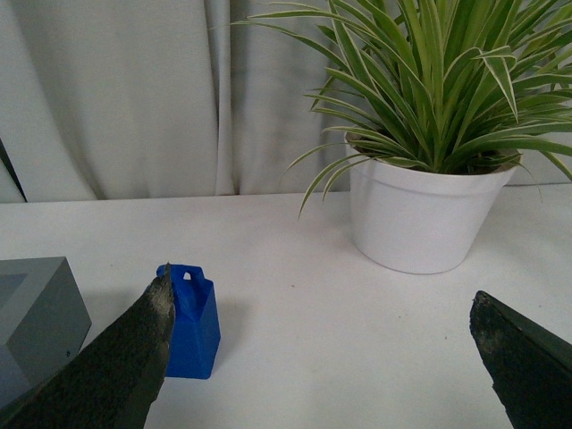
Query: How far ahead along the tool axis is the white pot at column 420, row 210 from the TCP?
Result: Approx. 23.0cm
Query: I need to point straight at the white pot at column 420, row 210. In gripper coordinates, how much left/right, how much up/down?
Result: Right by 12.2cm and down by 9.7cm
